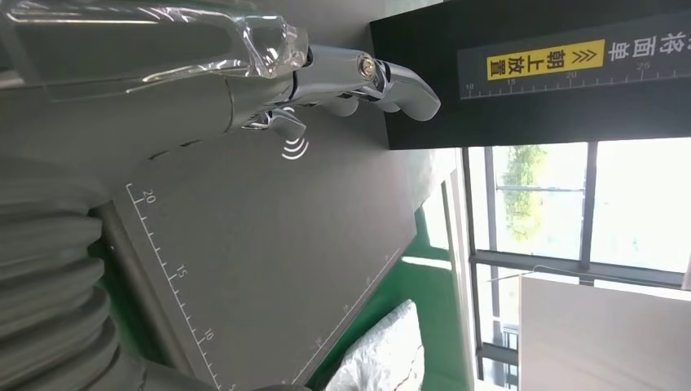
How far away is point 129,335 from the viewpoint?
17.8 centimetres
